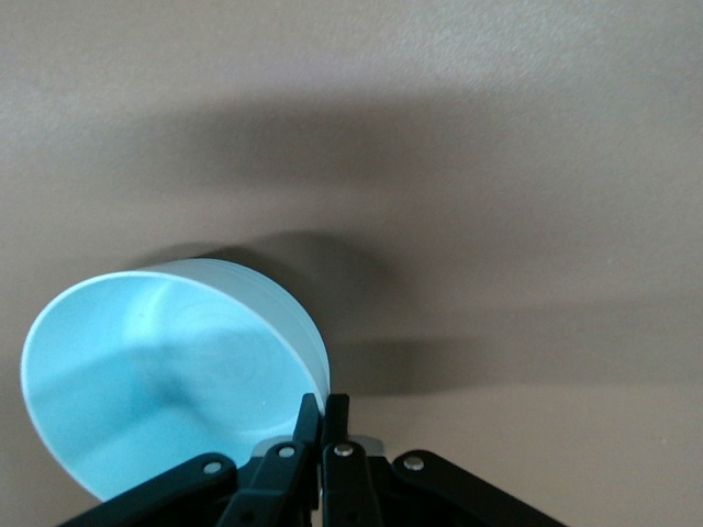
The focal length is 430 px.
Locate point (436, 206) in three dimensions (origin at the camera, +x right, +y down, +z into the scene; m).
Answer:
(0.031, -0.022, 0.161)

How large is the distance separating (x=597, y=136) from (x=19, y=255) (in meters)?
0.244

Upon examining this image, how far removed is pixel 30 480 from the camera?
9.76 inches

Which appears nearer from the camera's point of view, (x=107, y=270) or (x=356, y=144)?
(x=356, y=144)

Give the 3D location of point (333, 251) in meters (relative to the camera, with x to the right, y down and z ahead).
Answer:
(-0.009, -0.005, 0.174)

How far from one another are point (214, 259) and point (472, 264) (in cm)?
10.6

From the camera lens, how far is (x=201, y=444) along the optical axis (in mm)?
201

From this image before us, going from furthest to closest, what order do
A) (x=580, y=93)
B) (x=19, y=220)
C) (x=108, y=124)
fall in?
(x=19, y=220)
(x=108, y=124)
(x=580, y=93)

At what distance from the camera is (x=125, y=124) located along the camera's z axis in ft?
0.536

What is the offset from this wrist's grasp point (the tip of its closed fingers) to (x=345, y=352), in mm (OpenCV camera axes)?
(7, -20, 27)

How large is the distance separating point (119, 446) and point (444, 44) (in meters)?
0.207

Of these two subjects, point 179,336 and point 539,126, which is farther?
point 179,336

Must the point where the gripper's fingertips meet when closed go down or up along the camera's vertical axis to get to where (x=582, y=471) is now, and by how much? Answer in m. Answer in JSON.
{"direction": "down", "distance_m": 0.038}

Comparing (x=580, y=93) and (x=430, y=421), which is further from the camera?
(x=430, y=421)

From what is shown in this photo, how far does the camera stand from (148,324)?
0.635ft

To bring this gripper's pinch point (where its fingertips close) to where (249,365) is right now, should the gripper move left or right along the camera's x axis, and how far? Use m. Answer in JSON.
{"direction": "left", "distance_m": 0.037}

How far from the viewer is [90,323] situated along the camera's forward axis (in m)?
0.171

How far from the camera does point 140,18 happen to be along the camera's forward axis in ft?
0.488

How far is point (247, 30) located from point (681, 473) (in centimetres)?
26.1

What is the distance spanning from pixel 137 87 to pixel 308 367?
0.121m

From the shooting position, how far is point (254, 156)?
0.532ft

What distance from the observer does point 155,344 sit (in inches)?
7.78

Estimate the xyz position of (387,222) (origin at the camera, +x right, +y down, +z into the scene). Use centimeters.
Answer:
(1.3, -1.7, 16.7)

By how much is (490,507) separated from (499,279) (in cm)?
9.4

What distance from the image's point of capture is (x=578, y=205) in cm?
15.5

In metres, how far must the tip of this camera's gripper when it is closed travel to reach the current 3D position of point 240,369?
0.055

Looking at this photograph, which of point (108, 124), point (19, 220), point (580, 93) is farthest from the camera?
point (19, 220)
